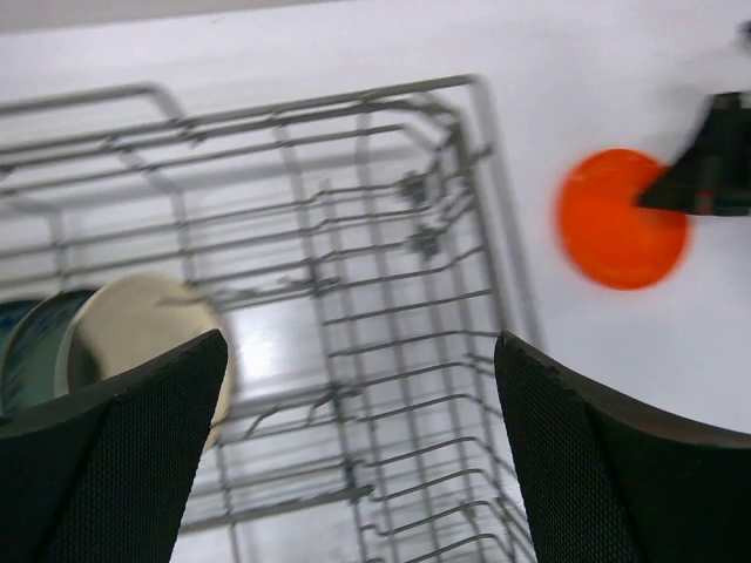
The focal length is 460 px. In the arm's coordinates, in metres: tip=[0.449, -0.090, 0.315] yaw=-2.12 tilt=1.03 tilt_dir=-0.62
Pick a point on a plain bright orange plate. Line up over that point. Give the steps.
Plain bright orange plate: pixel (624, 245)
Where the gripper would land: (332, 346)
Offset right in the picture: about 0.305 m
Offset up in the picture: about 0.108 m
Picture right, in the arm's axes = (cos(yaw), sin(yaw)) = (cos(-2.12), sin(-2.12)) = (-0.522, -0.853)
Picture up, in the arm's axes = (-sin(yaw), cos(yaw)) = (0.853, -0.522)
Move = offset right * picture right + offset up * picture up = 0.305 * (-0.522, -0.853) + 0.108 * (0.853, -0.522) = (-0.067, -0.317) m
Target = tip + move = (0.449, -0.090) + (-0.067, -0.317) = (0.382, -0.407) m
Distance to move = sqrt((-0.067)^2 + (-0.317)^2) = 0.324 m
Lined up before moving (within 0.02 m)? 0.324 >= 0.02, so no
